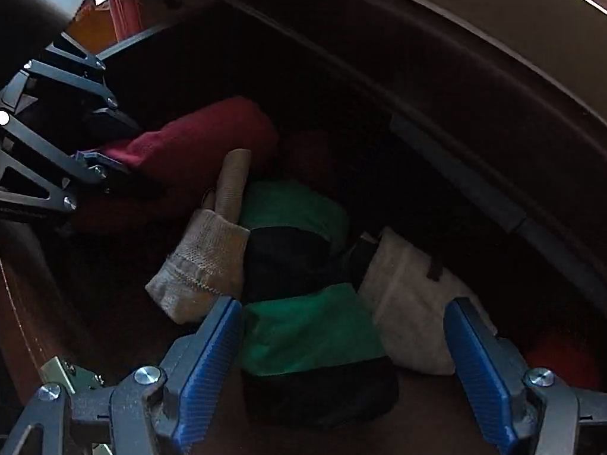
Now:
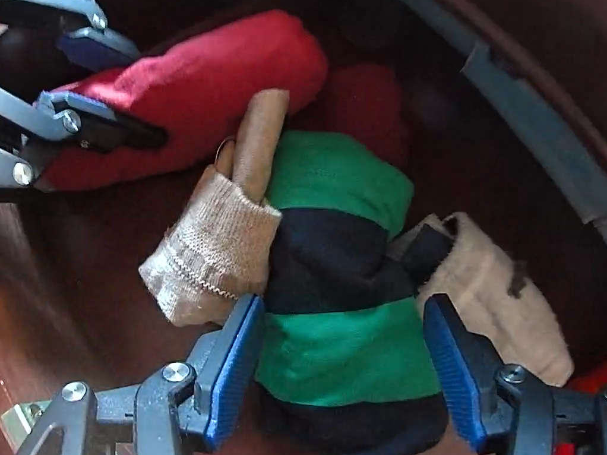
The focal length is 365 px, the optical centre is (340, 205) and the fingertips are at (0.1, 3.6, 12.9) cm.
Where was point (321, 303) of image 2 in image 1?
[283, 291]
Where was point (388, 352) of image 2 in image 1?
[336, 323]
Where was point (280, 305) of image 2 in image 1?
[253, 296]
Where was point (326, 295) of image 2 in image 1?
[287, 285]
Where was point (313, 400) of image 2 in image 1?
[283, 370]
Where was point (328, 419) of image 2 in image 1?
[296, 384]
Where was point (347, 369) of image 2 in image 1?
[305, 338]
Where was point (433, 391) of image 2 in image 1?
[379, 353]
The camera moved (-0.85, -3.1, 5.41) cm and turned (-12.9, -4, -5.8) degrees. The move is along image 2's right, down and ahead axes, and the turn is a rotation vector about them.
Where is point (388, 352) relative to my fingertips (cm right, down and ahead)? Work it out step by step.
Same point in image 1: (336, 323)
Lens distortion: small
Without the rotation = (336, 323) rotated by (12.9, 4, 5.8) degrees = (354, 237)
Shift in y = 237 - 352 = -115 px
Pixels from centre = 237 - 205 = 32 px
Depth = (focal length * move down - pixels from centre * move ahead) / shift = (365 * (-3.1) - 32 * 5.41) / (-115) = (-1131.5 - 173.12) / (-115) = -1304.62 / (-115) = 11.3 cm
Right of the camera ≈ 1.6 cm
Down from the camera ≈ 4.9 cm
From the fingertips = (right, down, depth) - fingertips = (1.6, 4.9, 11.3) - (0.1, 3.6, 12.9) = (1.5, 1.3, -1.6) cm
Would the fingertips close on that exact spot? yes
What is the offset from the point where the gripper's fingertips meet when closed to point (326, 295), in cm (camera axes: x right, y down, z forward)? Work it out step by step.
Same point in image 1: (287, 285)
Lens distortion: small
Without the rotation = (287, 285) rotated by (12.9, 4, 5.8) degrees = (310, 197)
Shift in y = 197 - 295 = -98 px
Pixels from centre = 197 - 205 = -8 px
Depth = (focal length * move down - pixels from centre * move ahead) / shift = (365 * (-3.1) - (-8) * 5.41) / (-98) = (-1131.5 - (-43.28)) / (-98) = -1088.22 / (-98) = 11.1 cm
Right of the camera = (x - centre x) * depth / focal length = (326 - 340) * 11.1 / 365 = -0.4 cm
Down from the camera = (y - centre y) * depth / focal length = (295 - 205) * 11.1 / 365 = 2.7 cm
From the fingertips = (right, down, depth) - fingertips = (-0.4, 2.7, 11.1) - (0.1, 3.6, 12.9) = (-0.5, -0.9, -1.8) cm
Would the fingertips close on that exact spot? maybe
